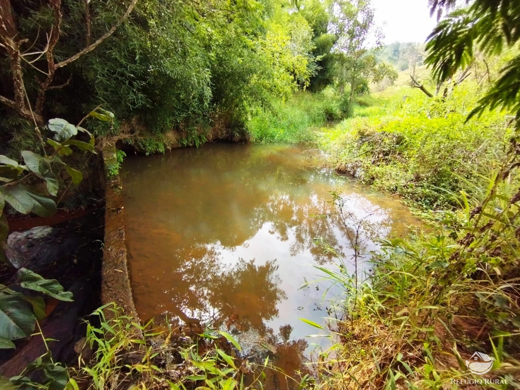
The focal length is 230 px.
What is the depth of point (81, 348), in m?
1.322
